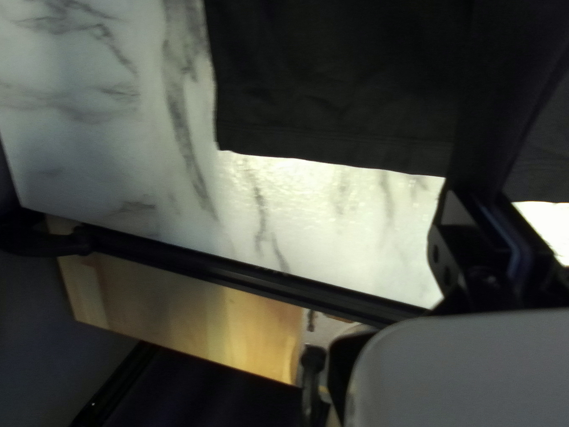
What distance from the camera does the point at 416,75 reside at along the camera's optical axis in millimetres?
267

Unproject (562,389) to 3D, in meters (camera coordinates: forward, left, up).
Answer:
(0.062, -0.042, -0.026)

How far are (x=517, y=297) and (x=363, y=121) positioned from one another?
209 mm

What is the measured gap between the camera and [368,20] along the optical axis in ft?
0.85

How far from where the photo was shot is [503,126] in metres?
0.14

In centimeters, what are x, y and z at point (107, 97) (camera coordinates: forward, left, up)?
(35.0, 14.2, 9.3)

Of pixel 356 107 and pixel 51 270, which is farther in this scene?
pixel 51 270

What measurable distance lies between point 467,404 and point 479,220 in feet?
0.25

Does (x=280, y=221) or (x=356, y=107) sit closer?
(x=356, y=107)

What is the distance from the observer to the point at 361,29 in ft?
0.87

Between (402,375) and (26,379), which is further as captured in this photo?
(26,379)

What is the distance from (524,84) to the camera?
13.3 centimetres

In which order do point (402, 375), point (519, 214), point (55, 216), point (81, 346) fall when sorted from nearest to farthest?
point (402, 375) < point (519, 214) < point (55, 216) < point (81, 346)

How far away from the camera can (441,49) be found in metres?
0.26

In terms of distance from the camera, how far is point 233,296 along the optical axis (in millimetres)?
433

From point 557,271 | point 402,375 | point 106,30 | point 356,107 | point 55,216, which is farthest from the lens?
point 55,216

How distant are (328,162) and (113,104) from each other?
18.2 centimetres

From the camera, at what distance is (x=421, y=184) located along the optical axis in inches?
11.92

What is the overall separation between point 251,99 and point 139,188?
0.478ft

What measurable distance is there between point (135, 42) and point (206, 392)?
58.5cm

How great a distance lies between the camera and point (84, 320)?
1.754 ft

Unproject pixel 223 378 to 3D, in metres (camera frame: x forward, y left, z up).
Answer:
(0.739, 0.105, -0.288)
